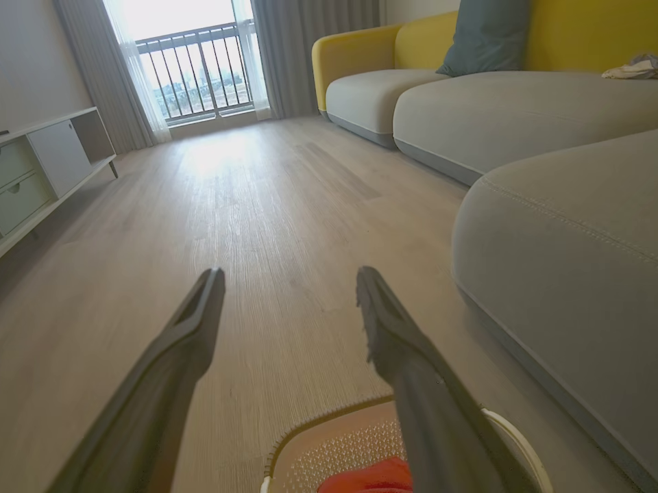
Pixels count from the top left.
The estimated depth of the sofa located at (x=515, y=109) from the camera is 40 in.
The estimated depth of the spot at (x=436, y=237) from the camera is 43 in.
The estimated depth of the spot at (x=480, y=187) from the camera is 24 in.
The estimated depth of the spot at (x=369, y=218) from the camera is 50 in.
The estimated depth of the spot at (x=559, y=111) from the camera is 36 in.
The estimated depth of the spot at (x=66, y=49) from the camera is 94 in.
